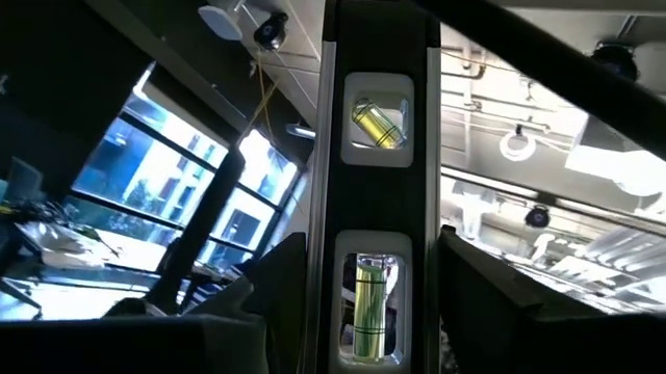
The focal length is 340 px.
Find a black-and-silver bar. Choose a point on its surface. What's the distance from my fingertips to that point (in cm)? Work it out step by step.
Where the fingertips would meet: pixel (372, 245), depth ~ 10.9 cm
Black-and-silver bar: pixel (376, 182), depth ~ 9.8 cm
Forward = object depth - fingertip depth = 9.8 - 10.9 = -1.1 cm
Right of the fingertips ~ 0.0 cm
Down from the fingertips ~ -2.0 cm
Distance = sqrt(forward**2 + right**2 + down**2) = sqrt((-1.1)**2 + 0.0**2 + (-2.0)**2) = 2.3 cm
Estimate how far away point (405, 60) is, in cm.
10.5
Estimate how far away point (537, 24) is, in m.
2.104
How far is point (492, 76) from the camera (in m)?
2.701
